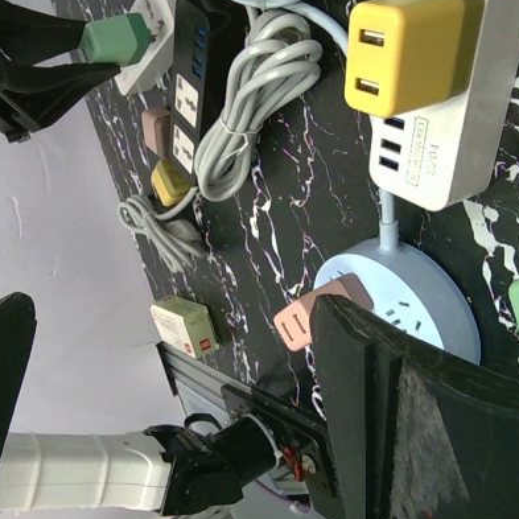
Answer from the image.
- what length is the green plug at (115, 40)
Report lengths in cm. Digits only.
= 5.5
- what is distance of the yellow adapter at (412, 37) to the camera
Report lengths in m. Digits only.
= 0.180
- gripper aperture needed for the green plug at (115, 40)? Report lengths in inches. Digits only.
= 1.4
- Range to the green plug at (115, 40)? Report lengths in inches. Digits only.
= 15.1
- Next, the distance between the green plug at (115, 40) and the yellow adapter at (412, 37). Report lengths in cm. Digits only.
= 25.7
